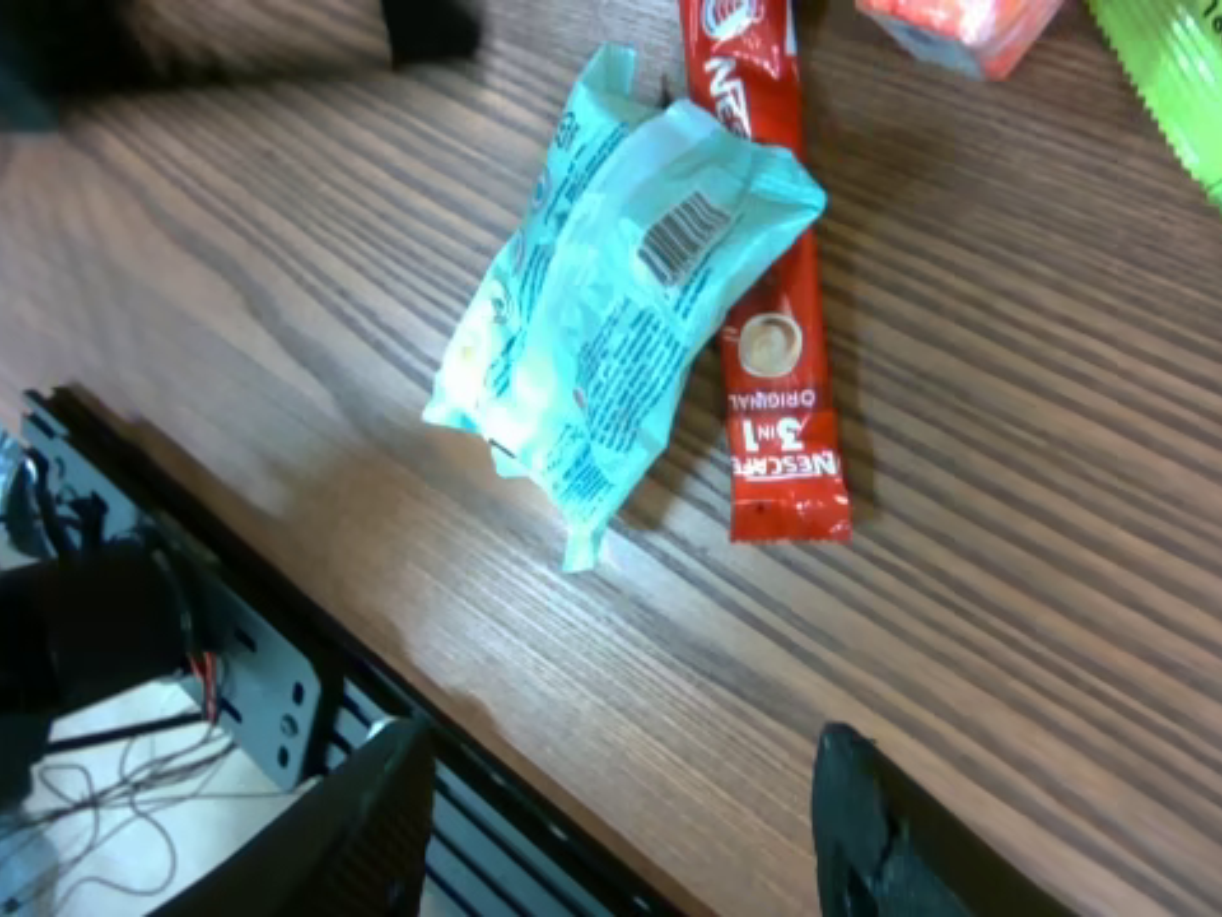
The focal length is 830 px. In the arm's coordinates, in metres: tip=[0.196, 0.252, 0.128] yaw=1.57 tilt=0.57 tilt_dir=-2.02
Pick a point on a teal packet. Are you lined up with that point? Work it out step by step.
Teal packet: pixel (675, 205)
Spot straight below the gripper: (894, 502)
Offset right in the image ≈ -0.046 m
Offset up in the image ≈ 0.073 m
Image right, in the arm's axes = (cos(yaw), sin(yaw)) = (cos(1.57), sin(1.57)) = (0.001, 1.000)
Image up, in the arm's axes = (-sin(yaw), cos(yaw)) = (-1.000, 0.001)
Move = offset right * image right + offset up * image up = -0.046 * (0.001, 1.000) + 0.073 * (-1.000, 0.001) = (-0.073, -0.046) m
New position = tip + move = (0.196, 0.252) + (-0.073, -0.046) = (0.123, 0.206) m
Length of the move = sqrt((-0.073)^2 + (-0.046)^2) = 0.086 m
Lined up (within 0.02 m)? 0.086 >= 0.02, so no
